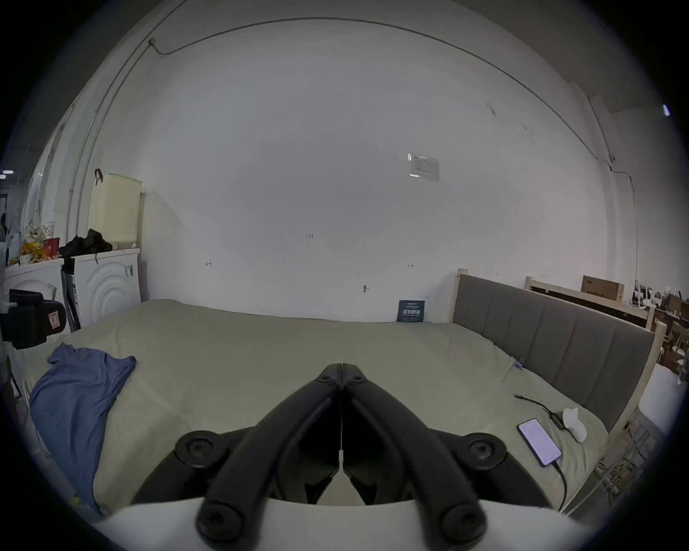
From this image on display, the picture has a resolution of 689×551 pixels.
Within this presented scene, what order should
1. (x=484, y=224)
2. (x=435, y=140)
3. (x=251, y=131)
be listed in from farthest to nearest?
(x=484, y=224) > (x=435, y=140) > (x=251, y=131)

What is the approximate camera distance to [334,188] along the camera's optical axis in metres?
1.091

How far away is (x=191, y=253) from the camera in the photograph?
1.070m

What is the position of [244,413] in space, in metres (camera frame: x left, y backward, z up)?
(0.238, -0.375, -0.328)

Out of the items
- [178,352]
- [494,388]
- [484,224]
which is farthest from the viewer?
[484,224]

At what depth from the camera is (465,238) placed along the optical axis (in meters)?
1.180

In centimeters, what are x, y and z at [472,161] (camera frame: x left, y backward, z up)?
(-90.3, -111.6, 80.8)

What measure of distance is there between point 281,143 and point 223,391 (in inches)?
49.65

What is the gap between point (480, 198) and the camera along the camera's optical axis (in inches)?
45.43

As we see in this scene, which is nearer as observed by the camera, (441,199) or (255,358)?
(255,358)

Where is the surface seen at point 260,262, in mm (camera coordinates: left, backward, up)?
(488, -1113, 78)

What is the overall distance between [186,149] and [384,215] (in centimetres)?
146.2

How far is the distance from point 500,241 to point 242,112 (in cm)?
203.0

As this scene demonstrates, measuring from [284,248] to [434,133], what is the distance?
124.8 cm

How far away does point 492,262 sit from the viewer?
3.997 feet

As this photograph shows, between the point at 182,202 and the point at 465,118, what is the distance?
6.989ft

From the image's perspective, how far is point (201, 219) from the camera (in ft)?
3.442

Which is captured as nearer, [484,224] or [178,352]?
[178,352]

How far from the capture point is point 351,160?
1.074 meters

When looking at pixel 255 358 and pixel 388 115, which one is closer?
pixel 255 358

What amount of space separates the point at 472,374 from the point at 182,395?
893 millimetres

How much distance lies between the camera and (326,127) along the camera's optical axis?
3.388 ft

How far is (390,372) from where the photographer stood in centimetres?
62.0
